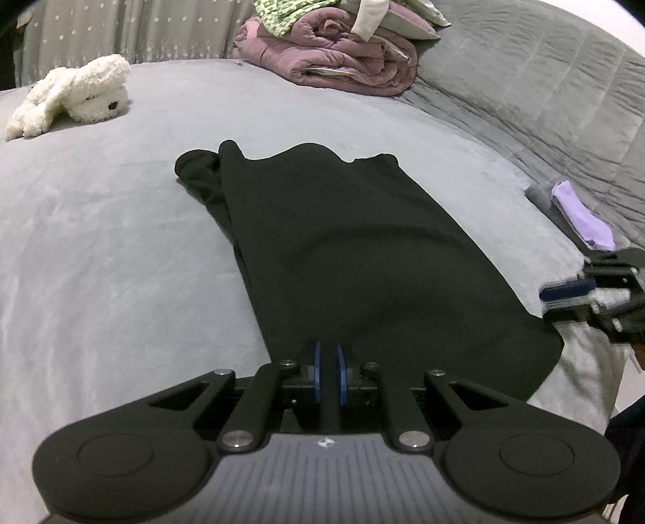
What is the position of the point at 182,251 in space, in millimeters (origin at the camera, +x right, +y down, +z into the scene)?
(-100, -19, 194)

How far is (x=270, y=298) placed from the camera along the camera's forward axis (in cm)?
17.5

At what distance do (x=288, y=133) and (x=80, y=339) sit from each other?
0.40 m

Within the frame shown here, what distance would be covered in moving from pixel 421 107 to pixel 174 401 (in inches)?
45.37

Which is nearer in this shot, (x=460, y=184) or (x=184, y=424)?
(x=184, y=424)

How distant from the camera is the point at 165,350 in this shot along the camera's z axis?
14.0cm

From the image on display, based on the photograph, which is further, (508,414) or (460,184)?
(460,184)

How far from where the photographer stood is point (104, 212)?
0.20 meters

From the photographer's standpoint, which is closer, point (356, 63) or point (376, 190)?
point (376, 190)

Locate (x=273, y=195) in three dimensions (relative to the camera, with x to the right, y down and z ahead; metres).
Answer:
(-0.042, -0.069, 0.240)

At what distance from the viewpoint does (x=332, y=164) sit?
0.977ft

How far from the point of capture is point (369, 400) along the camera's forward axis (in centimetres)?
9.6

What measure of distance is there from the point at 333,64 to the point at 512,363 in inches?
38.86

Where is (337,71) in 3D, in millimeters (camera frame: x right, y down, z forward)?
(41, -675, 808)

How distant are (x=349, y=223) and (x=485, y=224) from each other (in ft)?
0.78

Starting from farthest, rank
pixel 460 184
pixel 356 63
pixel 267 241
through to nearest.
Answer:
pixel 356 63 > pixel 460 184 > pixel 267 241

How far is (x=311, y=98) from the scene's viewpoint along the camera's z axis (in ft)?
2.17

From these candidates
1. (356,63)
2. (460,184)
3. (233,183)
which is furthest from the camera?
(356,63)

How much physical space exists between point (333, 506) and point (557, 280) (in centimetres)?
41.6

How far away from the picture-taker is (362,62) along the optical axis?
2.791 feet

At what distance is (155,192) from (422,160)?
1.401 feet

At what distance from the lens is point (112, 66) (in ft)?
1.02

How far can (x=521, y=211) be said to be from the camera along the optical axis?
0.46m
